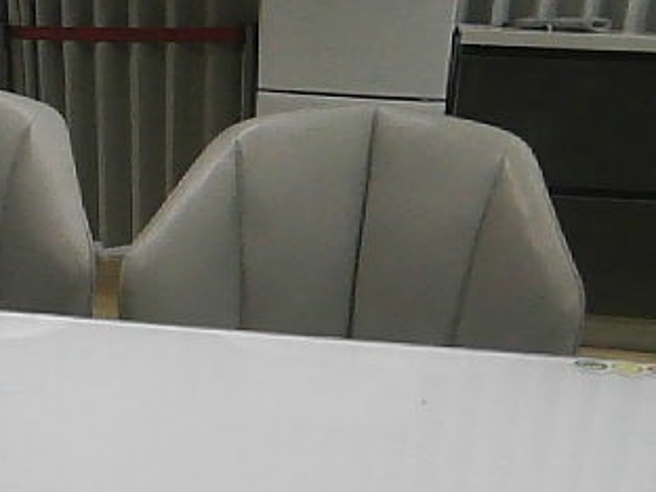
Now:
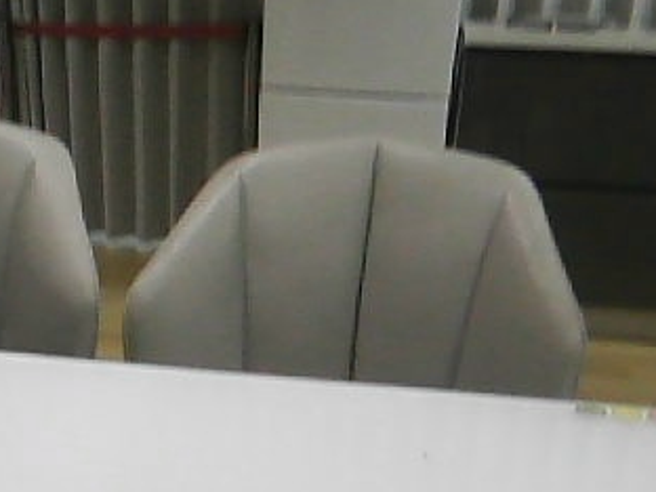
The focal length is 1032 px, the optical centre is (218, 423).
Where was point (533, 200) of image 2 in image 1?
[531, 166]
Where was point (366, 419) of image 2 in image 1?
[365, 368]
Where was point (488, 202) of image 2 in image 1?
[486, 168]
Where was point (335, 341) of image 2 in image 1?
[332, 308]
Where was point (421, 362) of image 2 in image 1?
[419, 331]
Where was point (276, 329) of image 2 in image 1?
[273, 298]
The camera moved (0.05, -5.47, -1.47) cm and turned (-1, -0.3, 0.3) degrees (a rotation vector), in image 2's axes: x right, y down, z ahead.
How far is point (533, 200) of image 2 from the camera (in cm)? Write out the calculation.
In image 1: (531, 166)
Lens distortion: small
Without the rotation = (531, 166) rotated by (1, 0.3, -0.3) degrees = (537, 145)
Disparity in y = 145 − 200 = -55 px
Pixels from centre = 145 − 423 = -278 px
Depth = (focal length × move down − pixels from centre × move ahead) ÷ disparity = (1032 × (-5.47) − (-278) × (-1.47)) ÷ (-55) = (-5645.04 − 408.66) ÷ (-55) = -6053.7 ÷ (-55) = 110.1 cm
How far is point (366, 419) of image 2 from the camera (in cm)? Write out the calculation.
In image 1: (365, 368)
Lens distortion: small
Without the rotation = (365, 368) rotated by (1, 0.3, -0.3) degrees = (370, 349)
Disparity in y = 349 − 419 = -70 px
Pixels from centre = 349 − 423 = -74 px
Depth = (focal length × move down − pixels from centre × move ahead) ÷ disparity = (1032 × (-5.47) − (-74) × (-1.47)) ÷ (-70) = (-5645.04 − 108.78) ÷ (-70) = -5753.82 ÷ (-70) = 82.2 cm
